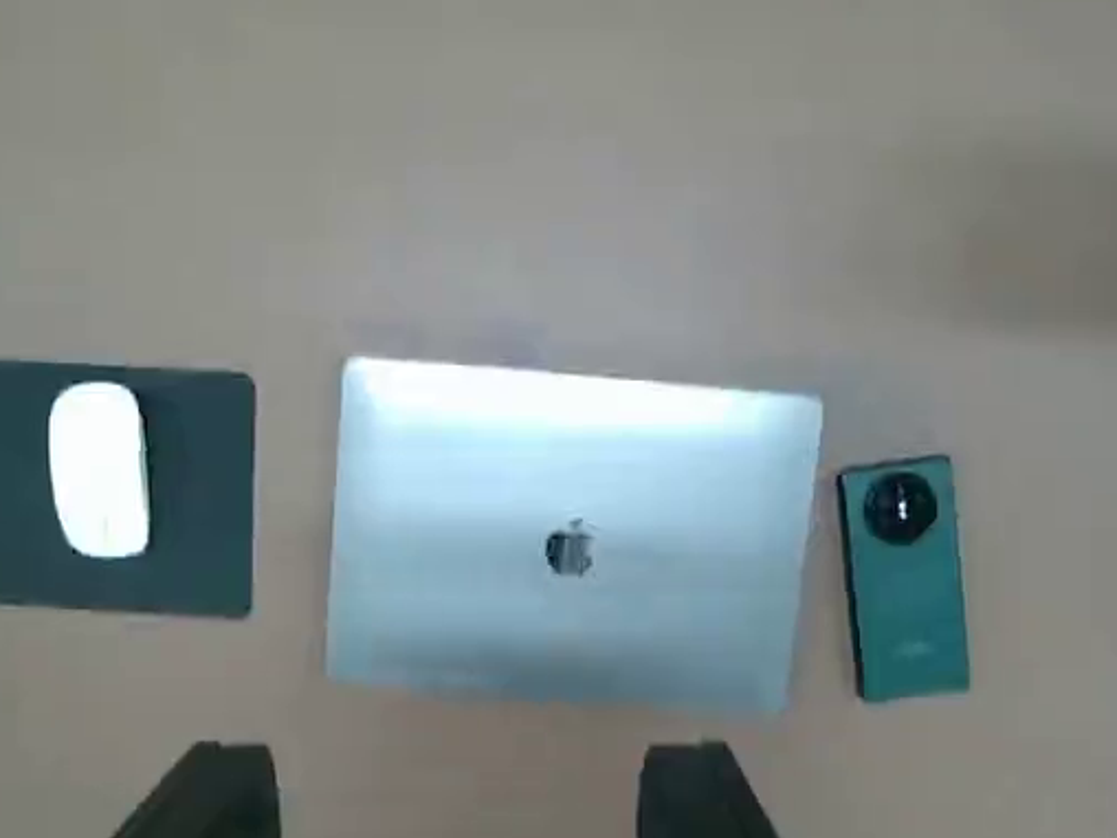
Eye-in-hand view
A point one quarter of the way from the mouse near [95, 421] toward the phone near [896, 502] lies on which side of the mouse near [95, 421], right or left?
right
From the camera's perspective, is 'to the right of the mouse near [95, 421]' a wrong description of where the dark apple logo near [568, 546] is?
no
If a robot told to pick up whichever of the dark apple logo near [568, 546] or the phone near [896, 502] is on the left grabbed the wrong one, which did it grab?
the phone
